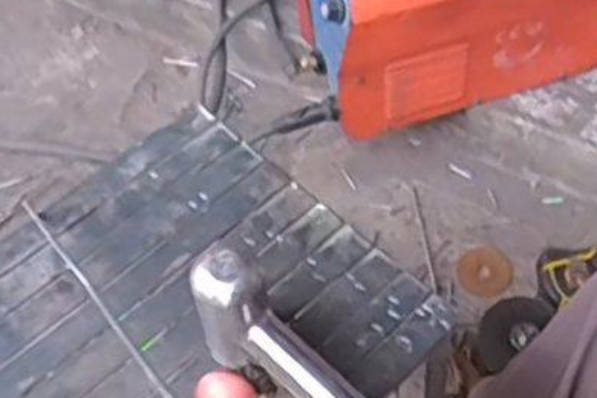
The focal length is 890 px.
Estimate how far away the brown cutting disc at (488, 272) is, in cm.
102.1
